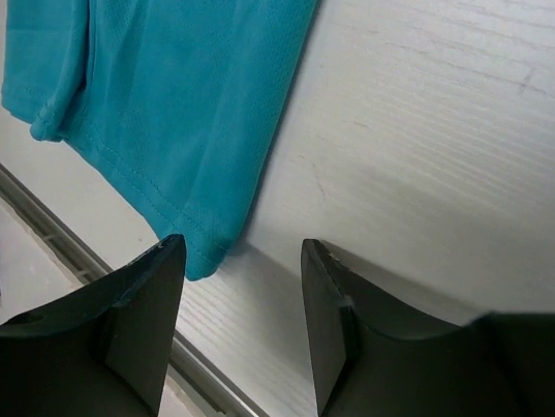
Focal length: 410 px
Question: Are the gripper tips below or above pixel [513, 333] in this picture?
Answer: above

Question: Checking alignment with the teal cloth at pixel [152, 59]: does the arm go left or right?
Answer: left

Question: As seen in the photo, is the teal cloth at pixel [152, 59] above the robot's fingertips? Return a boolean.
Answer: true

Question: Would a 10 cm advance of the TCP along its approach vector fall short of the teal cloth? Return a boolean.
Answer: false

